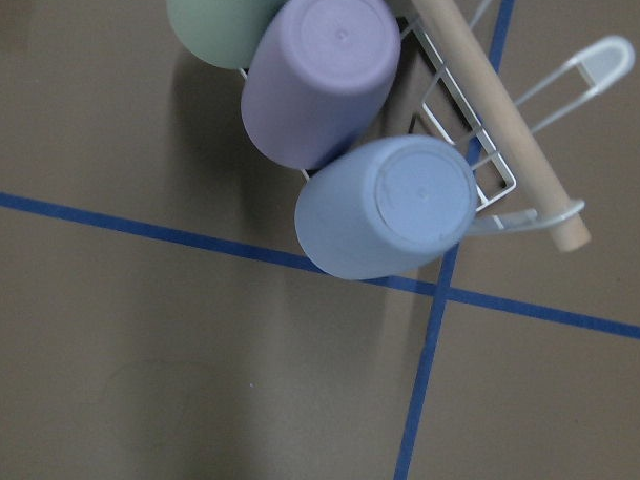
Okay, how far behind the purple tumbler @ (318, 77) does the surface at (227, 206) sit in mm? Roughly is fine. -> 158
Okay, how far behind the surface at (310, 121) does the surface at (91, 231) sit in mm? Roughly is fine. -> 134
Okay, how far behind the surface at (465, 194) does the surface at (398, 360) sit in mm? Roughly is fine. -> 166
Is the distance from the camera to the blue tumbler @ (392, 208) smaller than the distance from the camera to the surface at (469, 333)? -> Yes
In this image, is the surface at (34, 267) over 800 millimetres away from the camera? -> No
